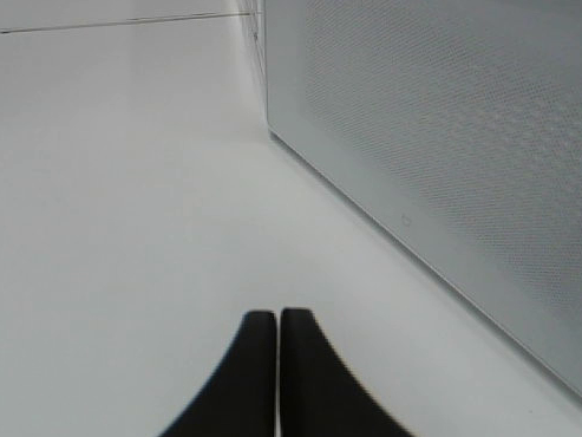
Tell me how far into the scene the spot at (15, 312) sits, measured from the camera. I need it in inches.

16.1

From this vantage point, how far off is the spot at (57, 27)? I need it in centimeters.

65.8

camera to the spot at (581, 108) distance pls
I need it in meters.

0.277

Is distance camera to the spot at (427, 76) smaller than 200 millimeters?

no

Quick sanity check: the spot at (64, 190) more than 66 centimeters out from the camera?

no

